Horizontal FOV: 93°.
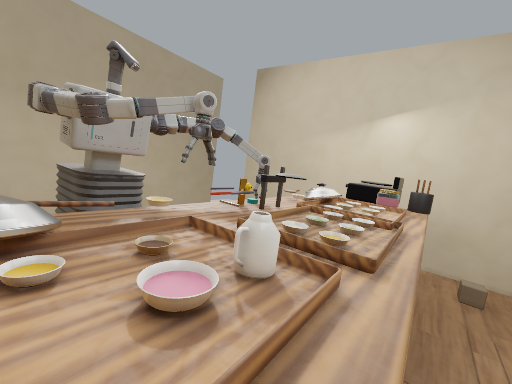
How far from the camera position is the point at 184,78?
4402 millimetres

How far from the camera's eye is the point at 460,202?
277.9cm

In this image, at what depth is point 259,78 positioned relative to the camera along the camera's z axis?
4.367 meters

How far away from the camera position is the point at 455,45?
2776mm

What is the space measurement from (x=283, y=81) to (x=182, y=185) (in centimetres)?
265.3

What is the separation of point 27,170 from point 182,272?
141.31 inches

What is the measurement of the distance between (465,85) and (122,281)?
371.0 cm

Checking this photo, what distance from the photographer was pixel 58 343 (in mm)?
306

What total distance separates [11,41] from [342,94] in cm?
400.0

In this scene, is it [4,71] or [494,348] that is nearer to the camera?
[494,348]

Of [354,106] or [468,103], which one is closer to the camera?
[468,103]

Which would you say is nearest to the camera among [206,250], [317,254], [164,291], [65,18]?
[164,291]

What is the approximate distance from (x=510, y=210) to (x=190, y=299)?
3508mm

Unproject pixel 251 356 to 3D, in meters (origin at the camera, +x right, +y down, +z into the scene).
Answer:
(-0.005, 0.187, 0.277)

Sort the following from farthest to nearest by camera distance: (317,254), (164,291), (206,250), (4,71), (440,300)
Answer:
(4,71) → (440,300) → (317,254) → (206,250) → (164,291)

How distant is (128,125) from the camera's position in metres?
1.215

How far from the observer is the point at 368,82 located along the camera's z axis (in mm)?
3318

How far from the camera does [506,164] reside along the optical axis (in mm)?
2555

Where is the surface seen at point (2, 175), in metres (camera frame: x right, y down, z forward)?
(-2.870, -0.187, 2.763)

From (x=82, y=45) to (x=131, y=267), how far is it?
3.861m

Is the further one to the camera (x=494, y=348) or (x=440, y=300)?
(x=440, y=300)

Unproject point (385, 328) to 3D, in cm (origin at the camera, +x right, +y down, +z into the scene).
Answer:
(23.0, 24.2, 43.3)

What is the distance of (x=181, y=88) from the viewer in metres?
4.388
